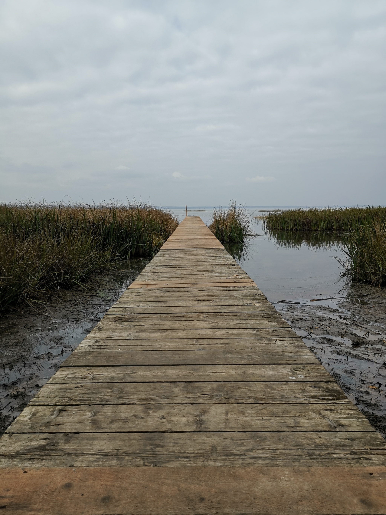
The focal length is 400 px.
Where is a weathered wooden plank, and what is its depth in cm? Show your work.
Position in the image: (189, 418)
Endpoints: (9, 428), (364, 418)
Span in the image = √((364 - 9)² + (428 - 418)²) = 355 px
Physical span ≈ 118.0 cm
Distance from the camera = focal length · physical span / span in the image = 400 · 118.0 / 355 = 133.0 cm
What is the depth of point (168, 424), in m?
1.31
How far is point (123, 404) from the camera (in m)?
1.36
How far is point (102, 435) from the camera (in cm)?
129.0
